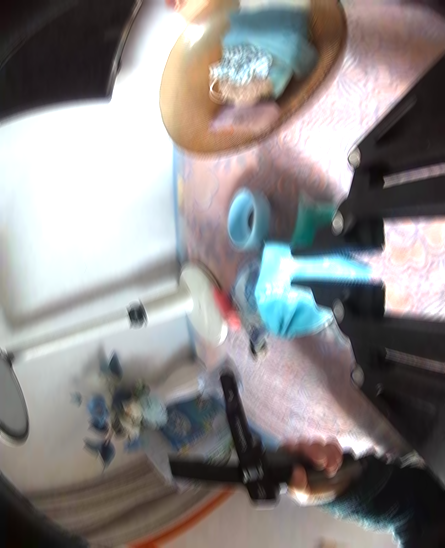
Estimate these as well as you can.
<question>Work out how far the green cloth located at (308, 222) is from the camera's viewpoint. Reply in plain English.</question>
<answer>179 mm from the camera.</answer>
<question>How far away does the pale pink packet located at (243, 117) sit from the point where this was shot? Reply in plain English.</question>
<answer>176 mm, roughly.</answer>
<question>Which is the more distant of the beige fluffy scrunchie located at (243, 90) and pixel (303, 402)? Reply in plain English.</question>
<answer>Farther: pixel (303, 402)</answer>
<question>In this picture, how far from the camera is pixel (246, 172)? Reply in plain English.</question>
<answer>Estimated at 241 mm.</answer>
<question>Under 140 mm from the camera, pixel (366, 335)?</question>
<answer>Yes</answer>
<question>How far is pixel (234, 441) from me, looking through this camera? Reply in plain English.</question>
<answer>150 mm, roughly.</answer>
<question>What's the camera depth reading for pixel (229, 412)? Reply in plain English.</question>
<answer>Somewhere near 183 mm.</answer>
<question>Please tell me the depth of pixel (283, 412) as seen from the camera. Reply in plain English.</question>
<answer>About 325 mm.</answer>
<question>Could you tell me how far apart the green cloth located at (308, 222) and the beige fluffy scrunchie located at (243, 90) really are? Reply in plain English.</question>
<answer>About 154 mm.</answer>
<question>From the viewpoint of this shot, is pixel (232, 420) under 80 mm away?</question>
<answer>No</answer>
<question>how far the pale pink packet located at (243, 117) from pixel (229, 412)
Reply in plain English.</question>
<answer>304 mm or so.</answer>
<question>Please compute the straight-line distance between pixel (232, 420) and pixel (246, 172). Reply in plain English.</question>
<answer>About 276 mm.</answer>
